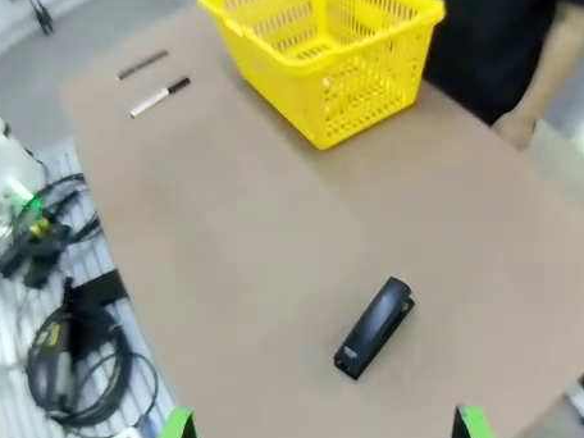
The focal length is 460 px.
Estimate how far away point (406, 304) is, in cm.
51.8
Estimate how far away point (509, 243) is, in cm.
57.6
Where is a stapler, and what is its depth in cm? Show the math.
Pixel: (373, 327)
Edges: (342, 370), (407, 284)
Size in the image = sqrt((407 - 342)**2 + (370 - 284)**2) = 108 px
True size ~ 11.8 cm
Distance = focal length * true size / size in the image = 460 * 11.8 / 108 = 50.3 cm
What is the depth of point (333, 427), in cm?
49.2
